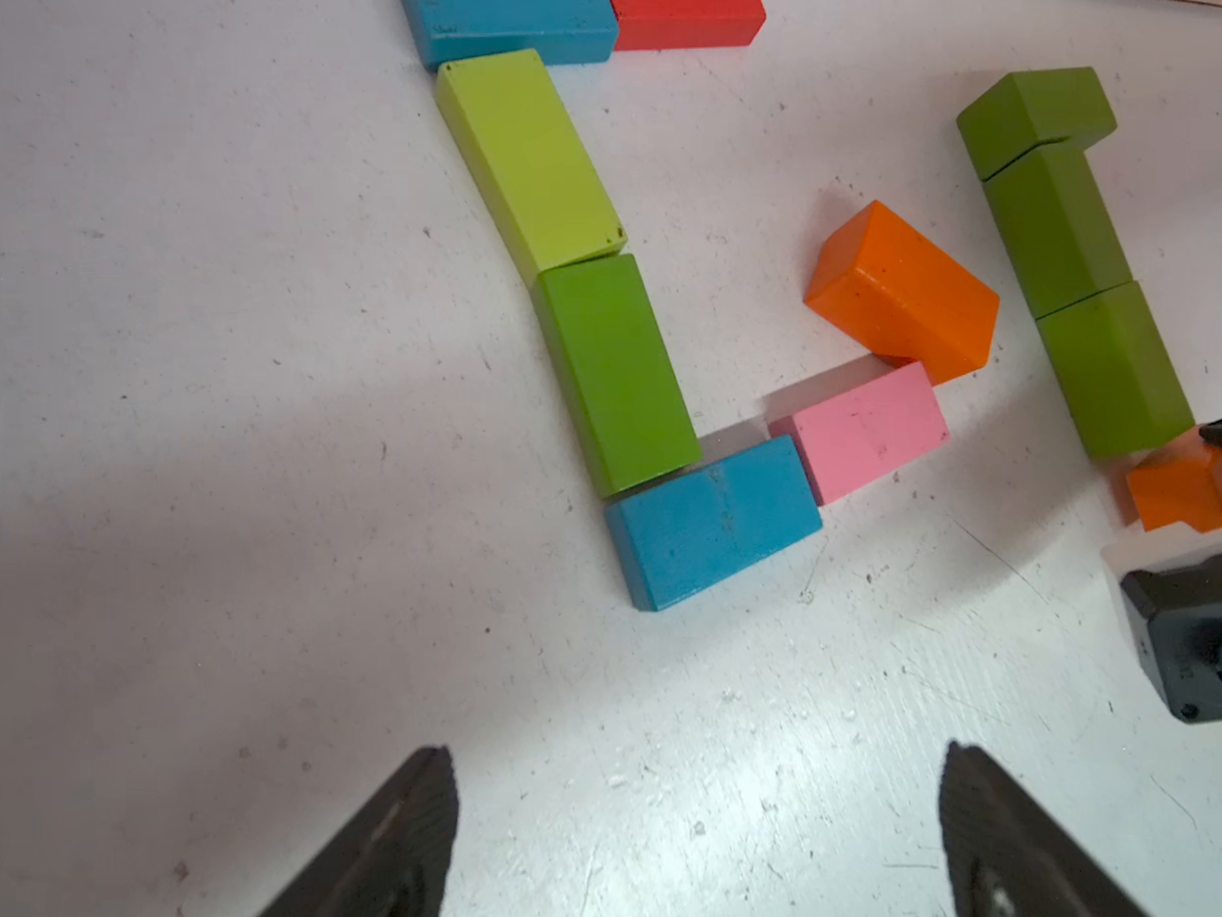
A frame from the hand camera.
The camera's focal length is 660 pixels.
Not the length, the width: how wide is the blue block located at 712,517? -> 2.9 cm
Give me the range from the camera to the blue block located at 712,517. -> 18.3 cm
